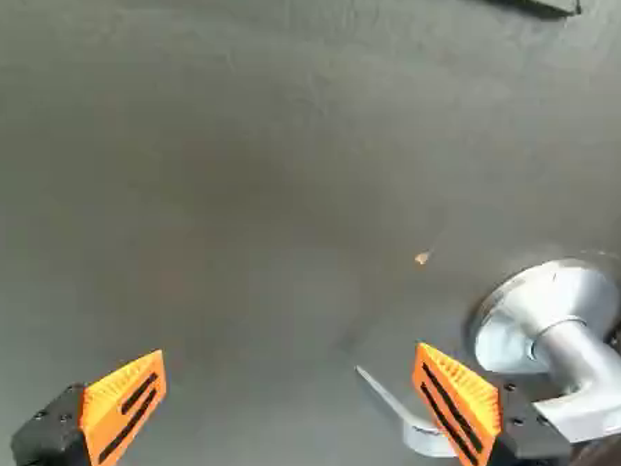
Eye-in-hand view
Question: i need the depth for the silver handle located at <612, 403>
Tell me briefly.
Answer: Roughly 15.0 cm.

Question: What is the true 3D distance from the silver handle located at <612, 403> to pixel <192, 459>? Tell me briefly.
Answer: Roughly 26.5 cm.

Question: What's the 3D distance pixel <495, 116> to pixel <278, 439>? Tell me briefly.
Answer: About 24.7 cm.

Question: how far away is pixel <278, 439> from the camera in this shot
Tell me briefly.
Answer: 23.4 cm, roughly.

